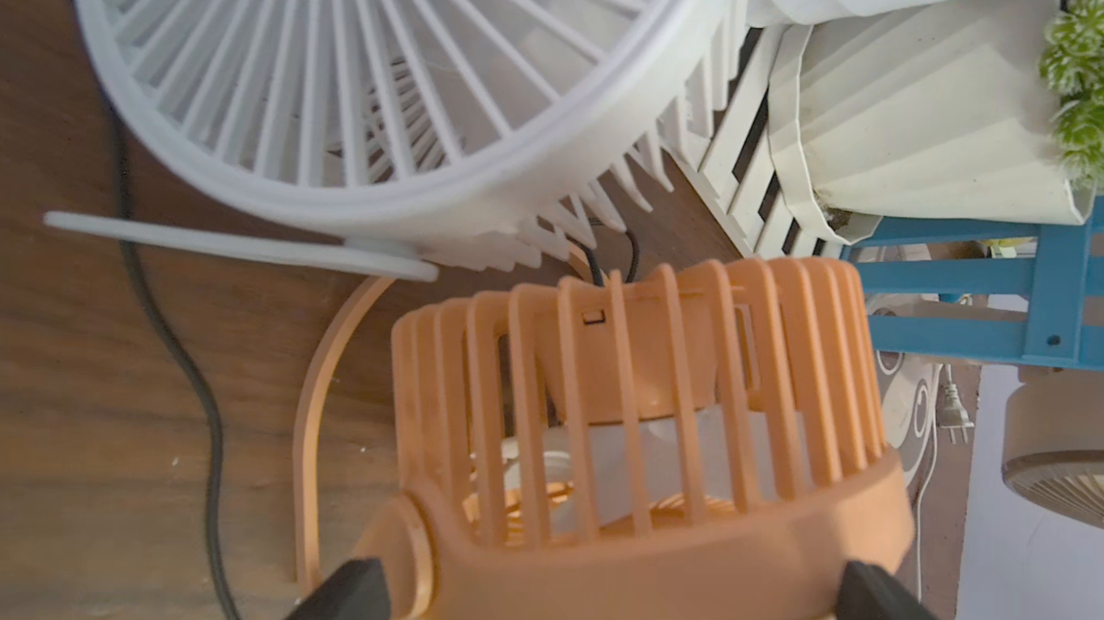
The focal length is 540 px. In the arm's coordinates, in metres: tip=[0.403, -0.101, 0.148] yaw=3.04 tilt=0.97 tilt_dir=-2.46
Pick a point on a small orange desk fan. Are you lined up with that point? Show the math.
Small orange desk fan: at (727, 413)
Going straight down, the gripper lands at: (605, 565)
Error right in the image ~ 0.012 m
Error up in the image ~ 0.024 m
Image right, in the arm's axes = (cos(yaw), sin(yaw)) = (cos(3.04), sin(3.04)) = (-0.995, 0.101)
Image up, in the arm's axes = (-sin(yaw), cos(yaw)) = (-0.101, -0.995)
Move = error right * image right + error up * image up = 0.012 * (-0.995, 0.101) + 0.024 * (-0.101, -0.995) = (-0.014, -0.023) m
Goal = tip + move = (0.403, -0.101) + (-0.014, -0.023) = (0.389, -0.124) m
Distance to move = sqrt((-0.014)**2 + (-0.023)**2) = 0.027 m
Lined up (within 0.02 m)? 0.027 >= 0.02, so no
